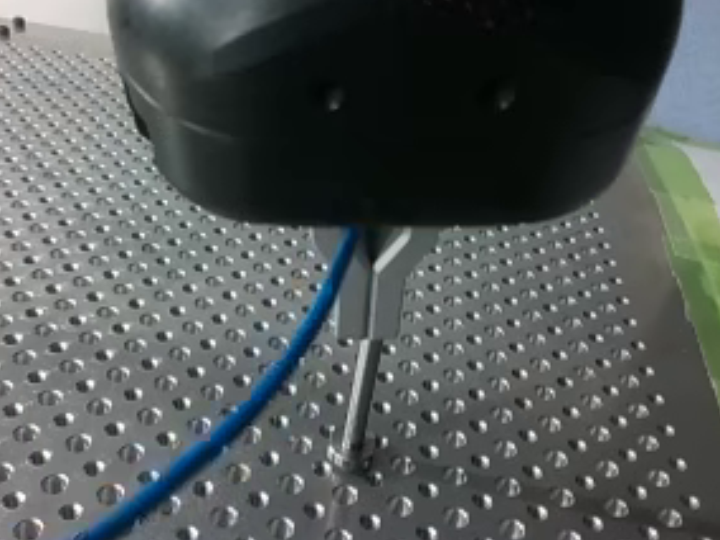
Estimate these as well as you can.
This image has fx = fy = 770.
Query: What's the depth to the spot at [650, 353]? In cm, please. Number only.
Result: 38.4
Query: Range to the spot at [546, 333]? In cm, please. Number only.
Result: 38.4
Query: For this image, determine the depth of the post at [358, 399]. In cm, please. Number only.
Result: 27.7
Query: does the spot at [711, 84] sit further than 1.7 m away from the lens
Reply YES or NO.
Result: NO.
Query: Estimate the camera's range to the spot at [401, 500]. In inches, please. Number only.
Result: 11.1
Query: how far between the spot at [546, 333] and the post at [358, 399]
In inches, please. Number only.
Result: 5.6
